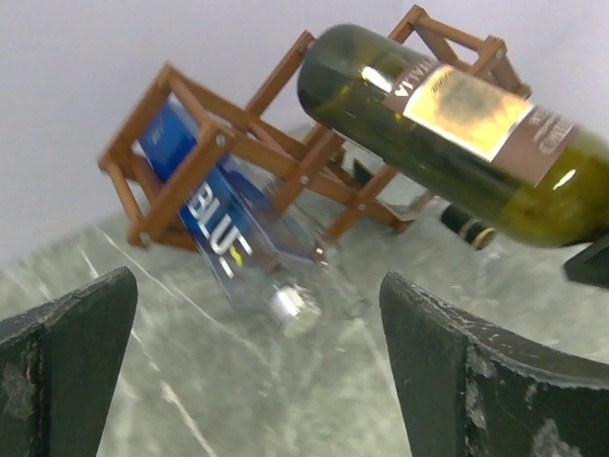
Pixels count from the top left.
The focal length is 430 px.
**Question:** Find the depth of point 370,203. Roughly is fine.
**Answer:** It's about 49 cm away.

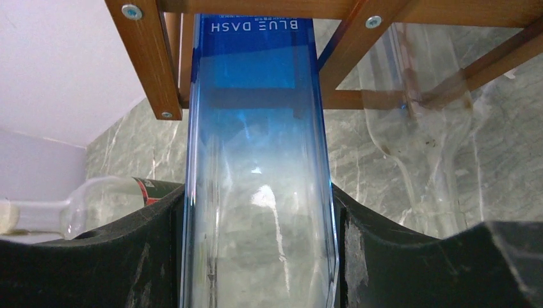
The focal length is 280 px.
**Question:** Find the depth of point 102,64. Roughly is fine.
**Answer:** It's about 47 cm away.

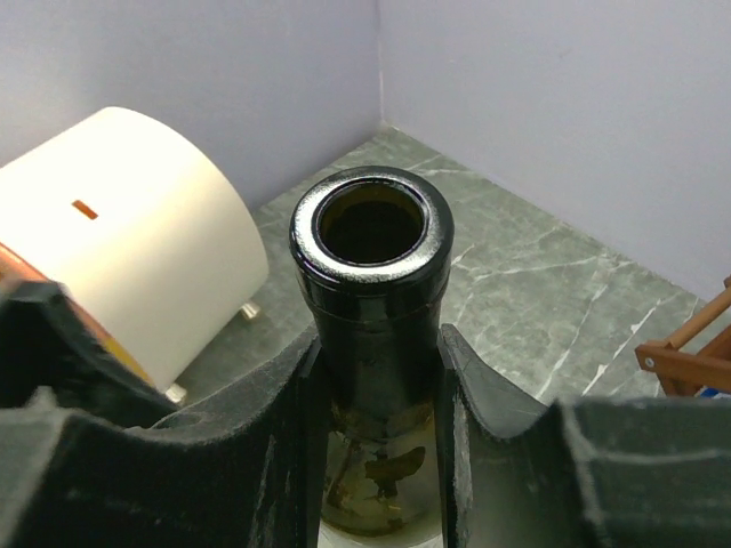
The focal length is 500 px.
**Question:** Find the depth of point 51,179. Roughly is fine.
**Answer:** It's about 42 cm away.

